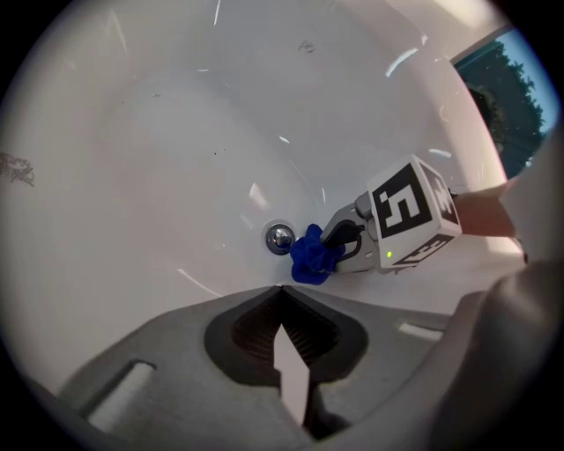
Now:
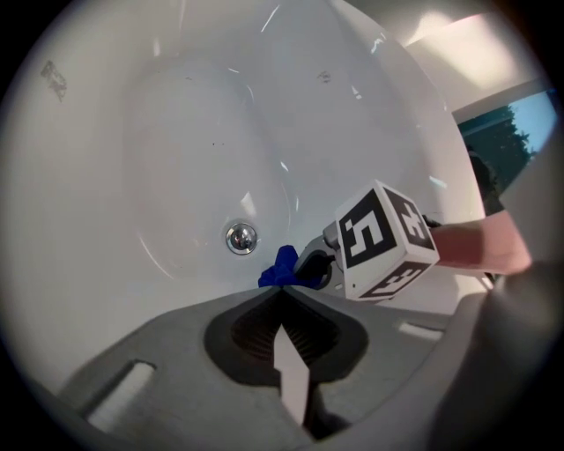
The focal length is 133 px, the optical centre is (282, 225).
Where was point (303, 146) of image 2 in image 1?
[312, 141]
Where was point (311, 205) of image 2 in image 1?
[334, 191]
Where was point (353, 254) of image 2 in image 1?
[389, 225]
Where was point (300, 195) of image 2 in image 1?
[322, 185]
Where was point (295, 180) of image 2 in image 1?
[314, 172]
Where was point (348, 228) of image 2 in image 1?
moved
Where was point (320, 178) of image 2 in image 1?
[335, 165]
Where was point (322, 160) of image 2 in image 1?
[332, 149]
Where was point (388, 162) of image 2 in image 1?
[390, 137]
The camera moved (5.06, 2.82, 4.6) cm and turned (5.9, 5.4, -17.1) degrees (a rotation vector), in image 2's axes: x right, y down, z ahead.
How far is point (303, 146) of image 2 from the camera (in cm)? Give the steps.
Match in image 1: (312, 141)
Lens distortion: too large to triangulate
Depth ~ 27.6 cm
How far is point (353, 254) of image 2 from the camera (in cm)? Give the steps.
Match in image 1: (389, 225)
Lens distortion: too large to triangulate
Depth ~ 10.9 cm
